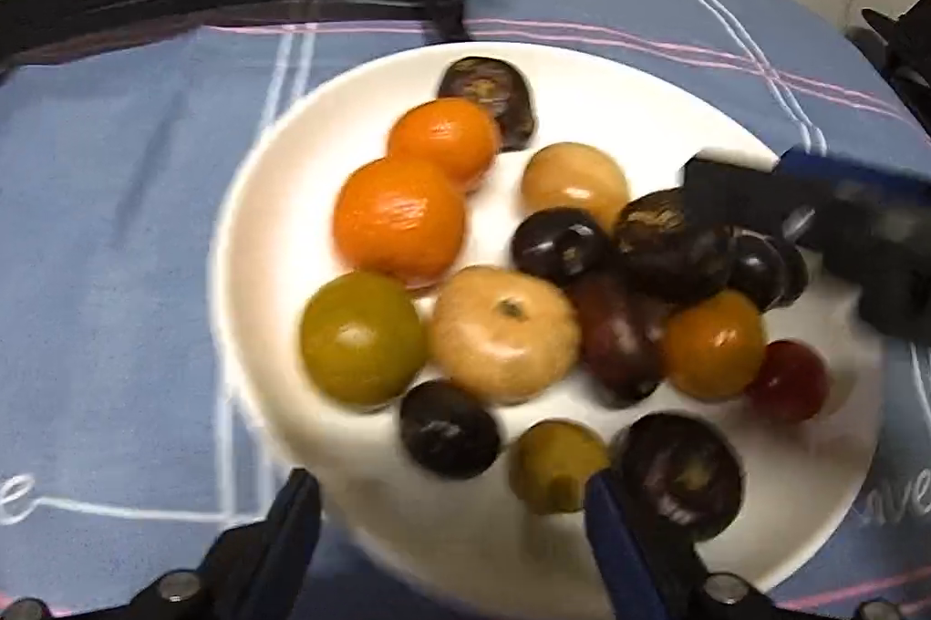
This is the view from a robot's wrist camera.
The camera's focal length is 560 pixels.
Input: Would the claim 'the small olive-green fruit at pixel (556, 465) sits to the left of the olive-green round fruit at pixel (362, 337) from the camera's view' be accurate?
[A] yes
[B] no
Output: B
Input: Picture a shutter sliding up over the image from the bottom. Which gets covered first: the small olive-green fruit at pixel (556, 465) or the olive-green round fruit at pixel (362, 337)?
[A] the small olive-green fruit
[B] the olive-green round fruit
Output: A
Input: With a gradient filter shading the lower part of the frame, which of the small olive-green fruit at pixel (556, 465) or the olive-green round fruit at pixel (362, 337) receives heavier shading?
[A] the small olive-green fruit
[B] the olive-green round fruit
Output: A
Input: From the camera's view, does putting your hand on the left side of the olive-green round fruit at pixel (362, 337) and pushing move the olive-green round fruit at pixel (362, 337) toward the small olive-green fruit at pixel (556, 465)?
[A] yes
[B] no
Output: A
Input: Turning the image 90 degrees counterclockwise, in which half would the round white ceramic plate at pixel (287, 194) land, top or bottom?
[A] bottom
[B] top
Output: A
